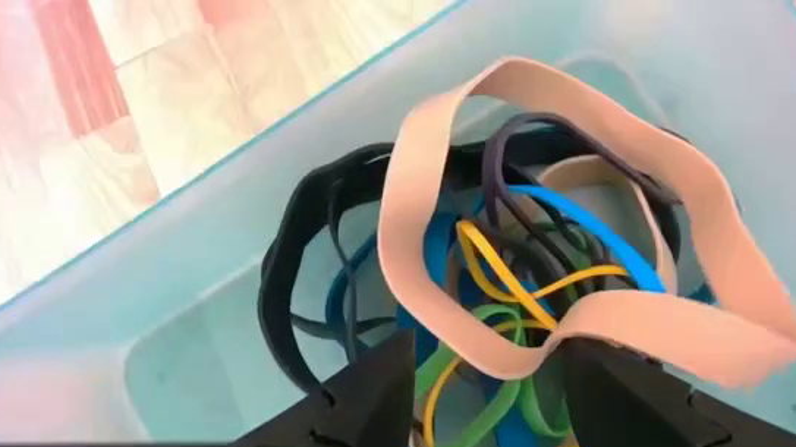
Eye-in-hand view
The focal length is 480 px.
Need the left-right offset of the translucent teal plastic bin located at [123, 351] wrt the fingertips.
(A) left by 0.14 m (B) right by 0.14 m
A
How far ahead of the fingertips, in the direction they point, is the translucent teal plastic bin located at [123, 351]?
(A) 0.11 m (B) 0.07 m
B
